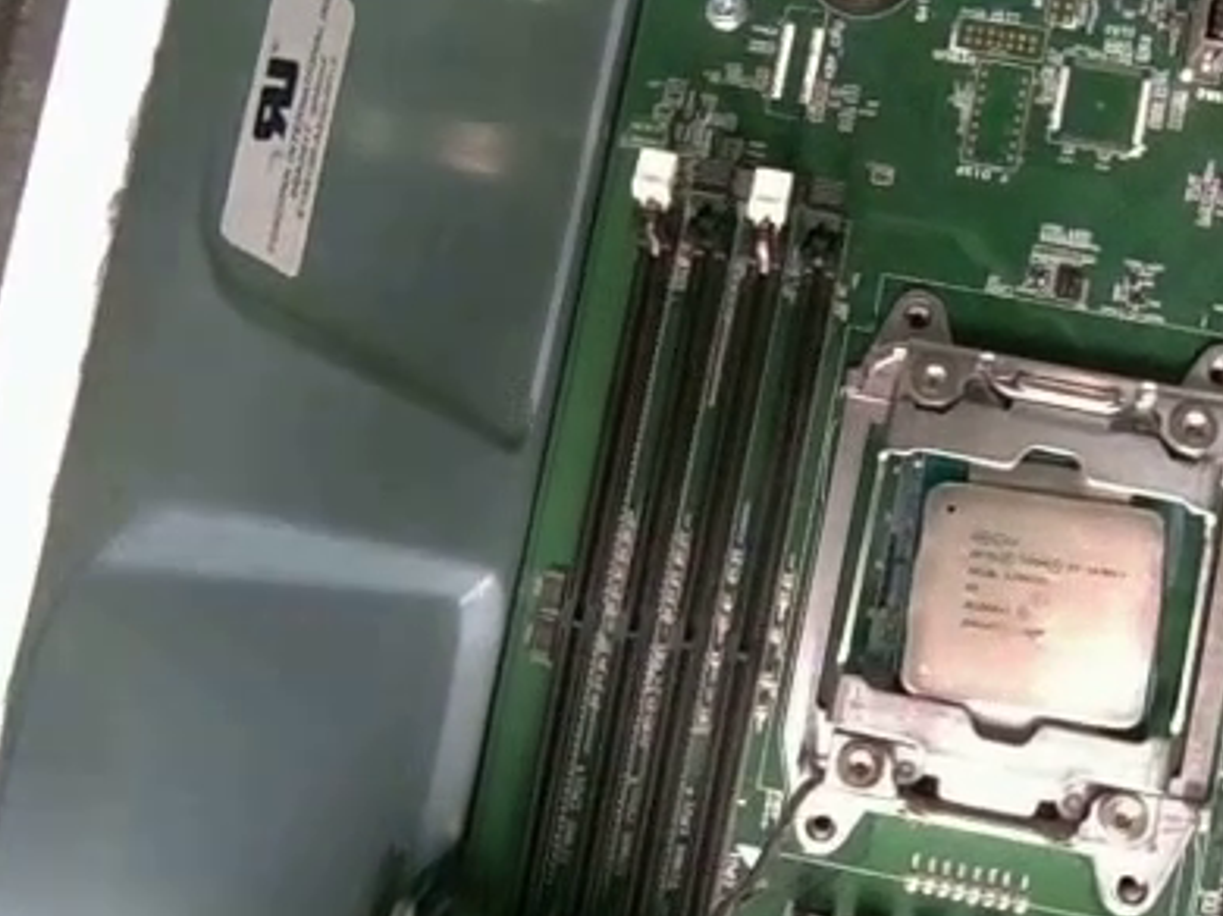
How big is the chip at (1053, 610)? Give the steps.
Physical size ≈ 4.3 cm
Endpoints: (913, 593), (1159, 624)
Apparent size = √((1159 - 913)² + (624 - 593)²) = 248 px
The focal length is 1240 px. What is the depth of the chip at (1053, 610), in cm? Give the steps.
Depth = focal length × physical size / apparent size = 1240 × 4.3 / 248 = 21.5 cm
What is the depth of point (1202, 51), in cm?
22.1
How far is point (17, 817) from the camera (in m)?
0.11
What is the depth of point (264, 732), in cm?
15.3
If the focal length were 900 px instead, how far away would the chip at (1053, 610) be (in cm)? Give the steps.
Depth = focal length × physical size / apparent size = 900 × 4.3 / 248 = 15.6 cm
